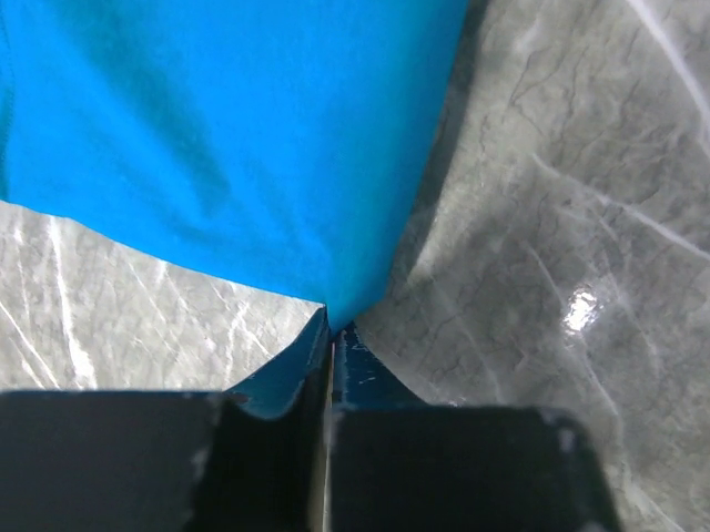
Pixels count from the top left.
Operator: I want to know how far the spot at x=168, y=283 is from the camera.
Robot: 18.2 centimetres
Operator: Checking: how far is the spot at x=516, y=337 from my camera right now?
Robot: 13.3 centimetres
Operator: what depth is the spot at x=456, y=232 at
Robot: 13.4 centimetres
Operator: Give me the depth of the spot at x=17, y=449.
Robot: 3.1 centimetres
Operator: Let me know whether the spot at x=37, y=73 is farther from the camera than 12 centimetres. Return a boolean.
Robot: true
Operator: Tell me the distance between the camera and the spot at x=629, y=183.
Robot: 11.4 centimetres
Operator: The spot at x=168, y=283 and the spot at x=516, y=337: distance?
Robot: 13.8 centimetres
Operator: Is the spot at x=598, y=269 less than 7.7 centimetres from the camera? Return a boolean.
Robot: false
